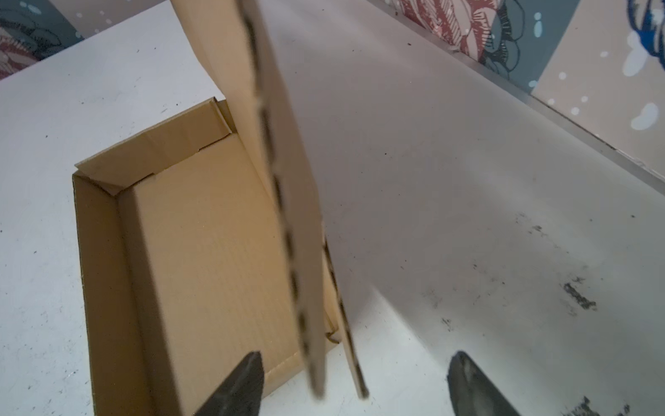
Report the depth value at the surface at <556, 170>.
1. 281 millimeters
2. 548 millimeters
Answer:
1
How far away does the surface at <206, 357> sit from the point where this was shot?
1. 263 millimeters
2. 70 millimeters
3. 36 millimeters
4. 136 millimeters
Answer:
1
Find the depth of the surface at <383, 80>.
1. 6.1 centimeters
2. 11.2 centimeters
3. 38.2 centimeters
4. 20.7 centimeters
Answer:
3
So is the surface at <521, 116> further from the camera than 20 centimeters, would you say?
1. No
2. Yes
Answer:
2
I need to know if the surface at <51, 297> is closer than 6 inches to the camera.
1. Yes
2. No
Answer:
2
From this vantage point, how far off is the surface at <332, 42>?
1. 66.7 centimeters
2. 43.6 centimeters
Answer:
2
